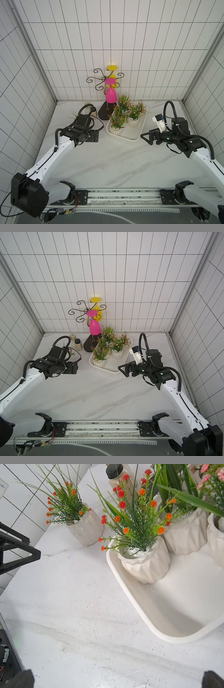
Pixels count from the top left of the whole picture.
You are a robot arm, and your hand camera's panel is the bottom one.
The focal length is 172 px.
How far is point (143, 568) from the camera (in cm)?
31.3
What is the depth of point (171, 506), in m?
0.306
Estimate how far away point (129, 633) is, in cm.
33.8
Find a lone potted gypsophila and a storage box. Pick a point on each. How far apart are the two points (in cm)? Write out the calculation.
Lone potted gypsophila: pixel (83, 524), depth ≈ 46.1 cm
Storage box: pixel (170, 638), depth ≈ 22.5 cm
Difference across the image ≈ 26.6 cm
Depth difference = 46.1 − 22.5 = 23.6 cm
Total distance = √(difference across the image² + depth difference²) = √(26.6² + 23.6²) = 35.6 cm
